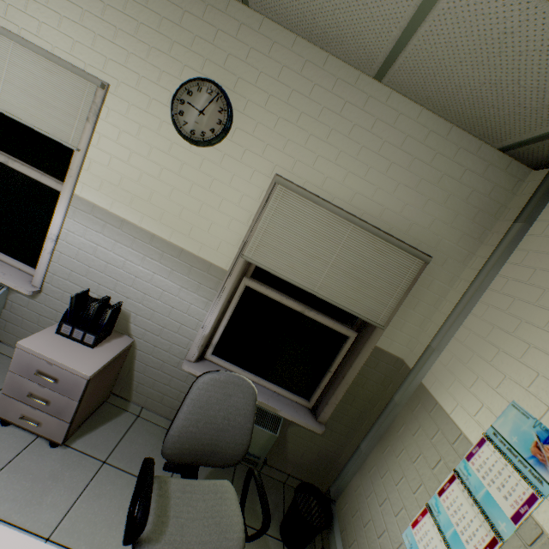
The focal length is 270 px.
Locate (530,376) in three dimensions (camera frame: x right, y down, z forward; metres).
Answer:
(1.27, 0.50, 1.36)

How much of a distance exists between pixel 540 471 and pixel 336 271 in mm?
1441

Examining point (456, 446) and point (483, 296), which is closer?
point (456, 446)

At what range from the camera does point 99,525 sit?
171 cm

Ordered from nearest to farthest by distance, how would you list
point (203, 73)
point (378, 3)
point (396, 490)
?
point (378, 3) → point (396, 490) → point (203, 73)

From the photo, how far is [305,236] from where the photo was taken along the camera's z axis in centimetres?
208

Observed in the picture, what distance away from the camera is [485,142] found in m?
1.93

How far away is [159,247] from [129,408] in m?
1.52

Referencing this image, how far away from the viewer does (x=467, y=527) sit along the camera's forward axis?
1.29 metres

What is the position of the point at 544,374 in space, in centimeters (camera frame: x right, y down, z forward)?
(128, 48, 131)

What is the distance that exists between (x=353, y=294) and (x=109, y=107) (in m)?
2.30

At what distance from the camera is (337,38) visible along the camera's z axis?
1682mm

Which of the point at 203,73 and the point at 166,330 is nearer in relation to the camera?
the point at 203,73

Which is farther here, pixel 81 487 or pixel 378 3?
pixel 81 487

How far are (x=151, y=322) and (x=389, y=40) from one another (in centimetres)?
253

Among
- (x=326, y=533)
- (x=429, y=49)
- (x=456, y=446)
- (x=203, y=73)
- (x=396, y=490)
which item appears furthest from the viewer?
(x=326, y=533)

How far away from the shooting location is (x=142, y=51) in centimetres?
192

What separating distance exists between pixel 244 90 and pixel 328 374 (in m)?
2.39

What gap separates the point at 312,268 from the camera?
7.00 ft

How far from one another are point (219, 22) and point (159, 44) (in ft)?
1.43

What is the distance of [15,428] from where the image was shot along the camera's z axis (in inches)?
77.4

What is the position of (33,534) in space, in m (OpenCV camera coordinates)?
(-1.36, 1.46, 1.54)

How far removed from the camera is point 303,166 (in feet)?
6.68
